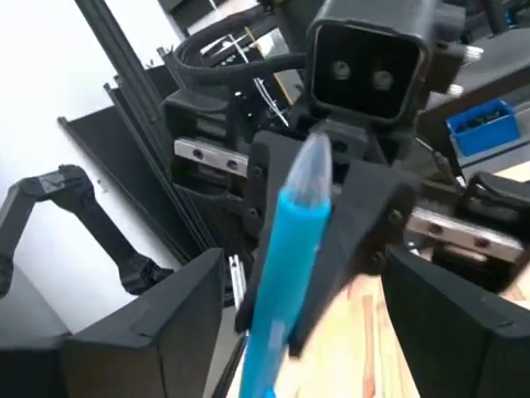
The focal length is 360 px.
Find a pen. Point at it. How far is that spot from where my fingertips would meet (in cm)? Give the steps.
Where the fingertips would meet: pixel (302, 261), depth ≈ 10.9 cm
Pen: pixel (289, 260), depth ≈ 9.6 cm
Ahead = object depth - fingertip depth = 9.6 - 10.9 = -1.3 cm
Right of the fingertips ≈ -0.5 cm
Down from the fingertips ≈ -0.2 cm
Distance = √(ahead² + right² + down²) = √((-1.3)² + (-0.5)² + (-0.2)²) = 1.4 cm
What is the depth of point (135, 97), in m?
0.62
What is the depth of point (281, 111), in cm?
343.4
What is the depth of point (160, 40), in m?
3.23
